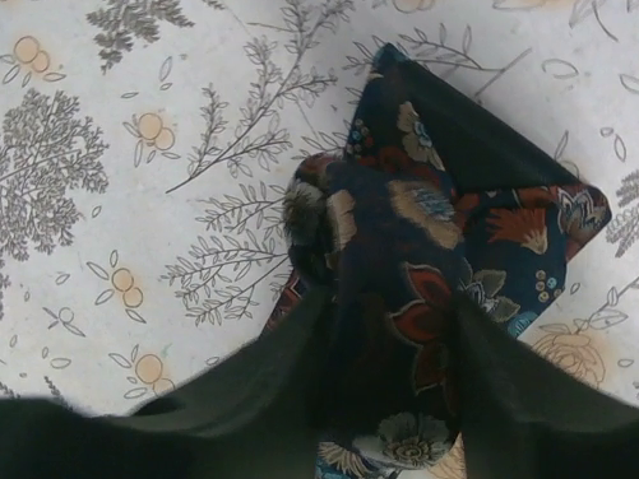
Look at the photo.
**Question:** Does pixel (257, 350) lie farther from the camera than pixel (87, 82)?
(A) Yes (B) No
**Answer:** B

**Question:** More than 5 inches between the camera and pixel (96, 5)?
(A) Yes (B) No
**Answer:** A

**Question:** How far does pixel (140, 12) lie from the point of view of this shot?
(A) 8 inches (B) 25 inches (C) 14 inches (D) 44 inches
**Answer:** A

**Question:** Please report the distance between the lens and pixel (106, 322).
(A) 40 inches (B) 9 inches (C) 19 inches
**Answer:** B

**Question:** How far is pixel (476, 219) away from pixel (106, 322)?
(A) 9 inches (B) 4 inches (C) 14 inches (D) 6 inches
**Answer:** D

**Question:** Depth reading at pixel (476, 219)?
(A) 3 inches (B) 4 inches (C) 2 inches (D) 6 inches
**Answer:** D

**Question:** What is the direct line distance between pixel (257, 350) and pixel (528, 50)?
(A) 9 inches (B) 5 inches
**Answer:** B

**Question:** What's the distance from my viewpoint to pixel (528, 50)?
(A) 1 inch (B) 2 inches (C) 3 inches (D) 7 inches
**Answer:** D

